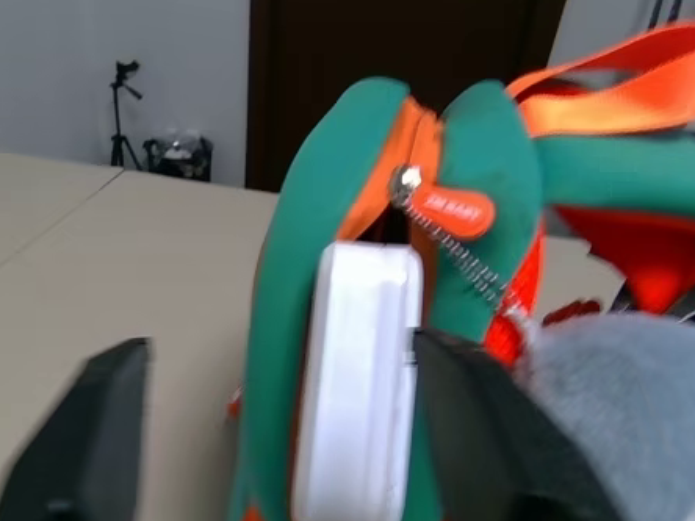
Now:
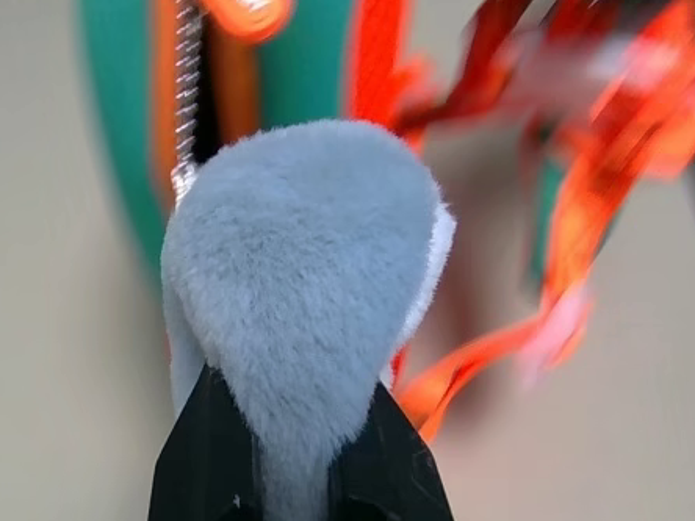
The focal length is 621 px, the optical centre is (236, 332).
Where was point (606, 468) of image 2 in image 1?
out of view
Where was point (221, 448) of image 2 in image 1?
on the gripper
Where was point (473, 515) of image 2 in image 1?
out of view
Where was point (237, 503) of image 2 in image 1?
on the gripper
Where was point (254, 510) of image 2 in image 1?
on the gripper
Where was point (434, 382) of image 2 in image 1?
out of view
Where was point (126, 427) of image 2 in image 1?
out of view
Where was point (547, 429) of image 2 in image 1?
out of view
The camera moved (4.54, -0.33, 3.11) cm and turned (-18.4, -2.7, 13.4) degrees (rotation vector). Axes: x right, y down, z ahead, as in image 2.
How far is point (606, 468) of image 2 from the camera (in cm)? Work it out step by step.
In image 1: out of view, so can't triangulate
Depth by eye ≈ 27.4 cm
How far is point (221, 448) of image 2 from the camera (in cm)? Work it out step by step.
In image 1: it moves with the camera, so can't triangulate
Depth by eye ≈ 9.0 cm
